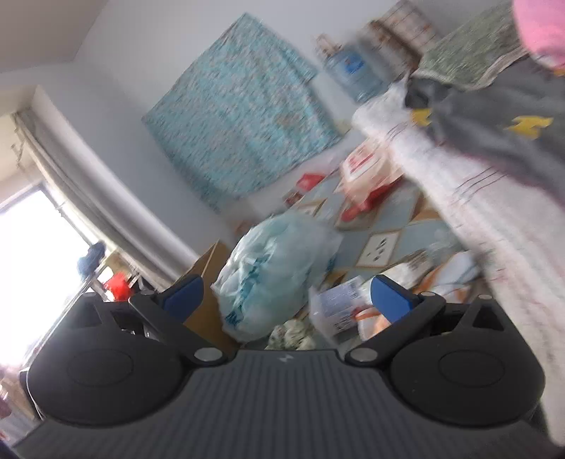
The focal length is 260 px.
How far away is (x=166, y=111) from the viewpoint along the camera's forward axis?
1.864m

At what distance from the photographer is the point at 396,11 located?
1190 mm

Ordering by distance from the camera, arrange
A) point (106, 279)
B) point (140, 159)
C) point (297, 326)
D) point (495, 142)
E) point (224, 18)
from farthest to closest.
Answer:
point (106, 279) → point (140, 159) → point (224, 18) → point (297, 326) → point (495, 142)

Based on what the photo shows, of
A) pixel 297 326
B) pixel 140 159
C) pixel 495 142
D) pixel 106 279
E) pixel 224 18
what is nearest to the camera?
pixel 495 142

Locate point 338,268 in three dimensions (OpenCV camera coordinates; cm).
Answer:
(8.0, 7.7, 38.4)

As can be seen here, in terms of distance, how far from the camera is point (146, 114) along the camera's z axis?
1.891 metres

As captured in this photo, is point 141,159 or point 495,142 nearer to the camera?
point 495,142

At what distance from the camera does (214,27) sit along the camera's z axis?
1533 mm

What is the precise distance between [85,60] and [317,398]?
9.617ft

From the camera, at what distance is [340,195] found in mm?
569

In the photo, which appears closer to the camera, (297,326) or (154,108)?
(297,326)

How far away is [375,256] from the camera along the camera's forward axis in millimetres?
336

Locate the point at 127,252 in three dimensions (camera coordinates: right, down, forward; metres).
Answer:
(-1.126, 0.256, 1.635)

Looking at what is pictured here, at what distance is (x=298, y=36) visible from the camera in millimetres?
1519

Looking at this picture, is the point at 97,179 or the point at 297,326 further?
the point at 97,179

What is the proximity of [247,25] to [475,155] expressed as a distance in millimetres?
1882

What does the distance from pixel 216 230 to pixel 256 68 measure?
1284 millimetres

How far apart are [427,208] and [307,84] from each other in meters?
1.643

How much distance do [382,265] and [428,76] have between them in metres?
0.458

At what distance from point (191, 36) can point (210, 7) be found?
27.3 cm

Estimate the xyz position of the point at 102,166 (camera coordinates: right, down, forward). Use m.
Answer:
(-1.283, -0.349, 1.508)

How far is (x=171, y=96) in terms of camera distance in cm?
180.8

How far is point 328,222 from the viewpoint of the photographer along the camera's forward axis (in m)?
0.517
